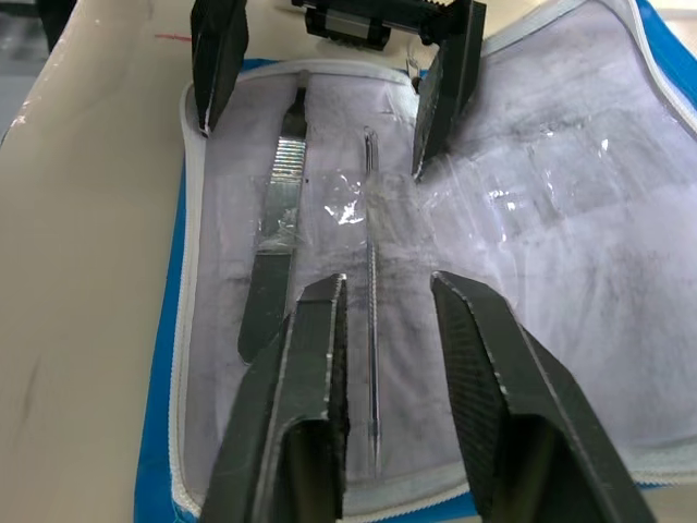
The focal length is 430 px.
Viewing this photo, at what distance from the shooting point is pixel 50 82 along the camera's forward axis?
0.542 ft

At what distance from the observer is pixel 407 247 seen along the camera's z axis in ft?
0.44

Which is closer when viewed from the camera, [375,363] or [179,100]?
[375,363]

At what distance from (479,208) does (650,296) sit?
5.4 centimetres

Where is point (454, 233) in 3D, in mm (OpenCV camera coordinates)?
(34, -8, 136)

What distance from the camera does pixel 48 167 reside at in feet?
0.47

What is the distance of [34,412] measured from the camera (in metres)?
0.10

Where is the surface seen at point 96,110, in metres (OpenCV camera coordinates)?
(-0.095, -0.056, 0.160)

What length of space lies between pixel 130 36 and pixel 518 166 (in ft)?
0.57

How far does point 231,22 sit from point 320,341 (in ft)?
0.43

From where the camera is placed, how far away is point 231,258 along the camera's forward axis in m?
0.13

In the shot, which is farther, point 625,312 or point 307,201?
point 307,201

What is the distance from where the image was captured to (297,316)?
76mm

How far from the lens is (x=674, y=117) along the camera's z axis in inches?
5.33

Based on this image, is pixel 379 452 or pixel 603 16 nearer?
pixel 379 452

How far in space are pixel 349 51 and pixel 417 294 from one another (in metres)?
0.13

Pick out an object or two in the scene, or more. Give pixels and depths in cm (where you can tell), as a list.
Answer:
- thin wire-like probe (373, 316)
- flat ridged scalpel handle (273, 256): 12.7 cm

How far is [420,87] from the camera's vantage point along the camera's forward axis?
0.547ft
